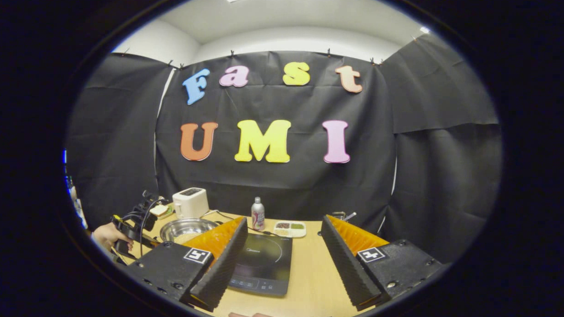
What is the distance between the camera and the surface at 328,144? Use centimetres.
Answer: Around 88cm
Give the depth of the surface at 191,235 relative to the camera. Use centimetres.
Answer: Around 43cm
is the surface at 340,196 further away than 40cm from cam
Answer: Yes
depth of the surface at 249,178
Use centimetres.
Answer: Around 93cm
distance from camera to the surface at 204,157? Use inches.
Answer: Around 37in
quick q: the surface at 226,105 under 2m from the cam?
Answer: Yes
